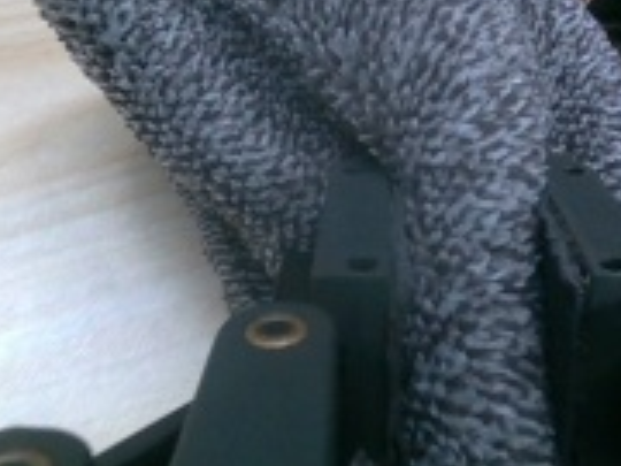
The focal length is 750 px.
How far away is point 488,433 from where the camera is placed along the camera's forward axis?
3.15 inches

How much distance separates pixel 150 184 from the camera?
157mm

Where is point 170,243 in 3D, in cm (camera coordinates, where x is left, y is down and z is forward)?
(2.7, 0.2, 15.3)

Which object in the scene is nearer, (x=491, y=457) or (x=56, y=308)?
(x=491, y=457)

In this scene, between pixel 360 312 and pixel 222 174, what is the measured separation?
3.8cm

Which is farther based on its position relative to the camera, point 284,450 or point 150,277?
point 150,277

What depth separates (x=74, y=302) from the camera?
0.485 ft

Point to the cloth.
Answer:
[346, 43]

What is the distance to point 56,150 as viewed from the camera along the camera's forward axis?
0.16 meters

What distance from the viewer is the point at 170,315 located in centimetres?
14.8

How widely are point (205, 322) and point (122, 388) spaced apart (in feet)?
0.06

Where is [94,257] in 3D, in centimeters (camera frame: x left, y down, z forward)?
(4.1, 0.4, 15.1)

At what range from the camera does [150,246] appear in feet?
0.50

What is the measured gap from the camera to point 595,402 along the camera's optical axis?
0.245 ft

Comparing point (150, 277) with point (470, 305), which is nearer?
point (470, 305)

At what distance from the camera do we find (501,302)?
8.4 centimetres
